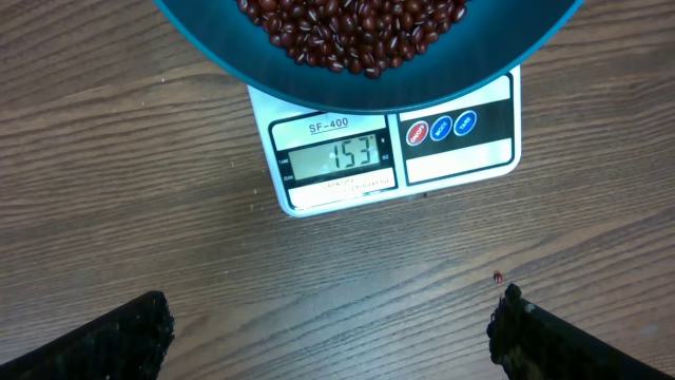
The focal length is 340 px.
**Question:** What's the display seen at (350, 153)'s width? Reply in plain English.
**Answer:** Approximately 0.018m.

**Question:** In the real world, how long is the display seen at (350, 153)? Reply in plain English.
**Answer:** I'd say 0.052m.

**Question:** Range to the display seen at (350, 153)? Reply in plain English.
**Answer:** Its depth is about 0.205m.

